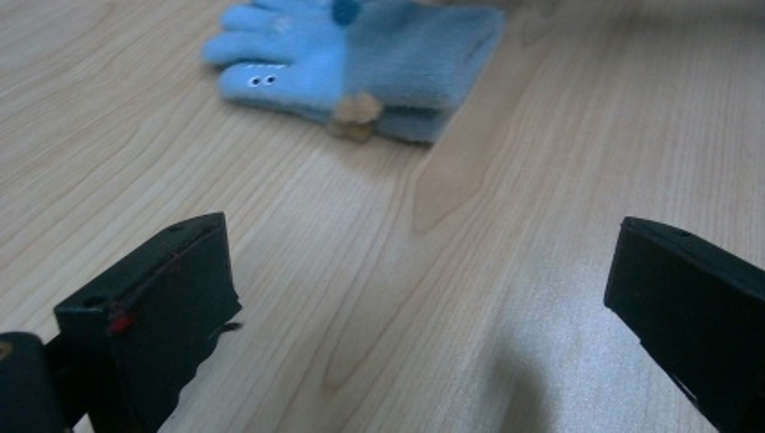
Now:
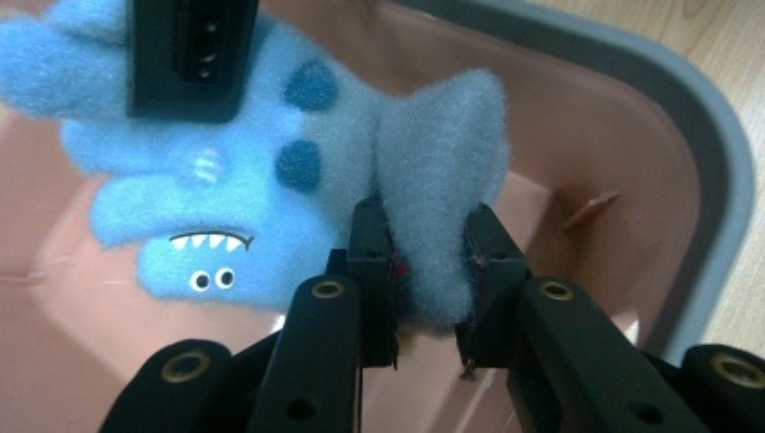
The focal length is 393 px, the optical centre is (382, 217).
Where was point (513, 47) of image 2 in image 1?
out of view
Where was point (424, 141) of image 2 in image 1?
moved
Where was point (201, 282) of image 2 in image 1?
moved
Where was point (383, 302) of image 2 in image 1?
moved
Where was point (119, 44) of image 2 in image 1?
moved
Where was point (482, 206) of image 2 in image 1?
moved
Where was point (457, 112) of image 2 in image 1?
moved
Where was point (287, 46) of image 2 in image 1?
moved
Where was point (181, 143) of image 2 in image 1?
moved
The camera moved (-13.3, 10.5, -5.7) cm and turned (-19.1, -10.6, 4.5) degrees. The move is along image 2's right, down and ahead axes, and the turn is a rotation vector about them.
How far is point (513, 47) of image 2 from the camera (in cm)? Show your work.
Match in image 1: out of view, so can't triangulate
Depth ≈ 10.7 cm
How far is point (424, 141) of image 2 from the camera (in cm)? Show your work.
Match in image 1: it moved, so can't triangulate
Depth ≈ 9.1 cm
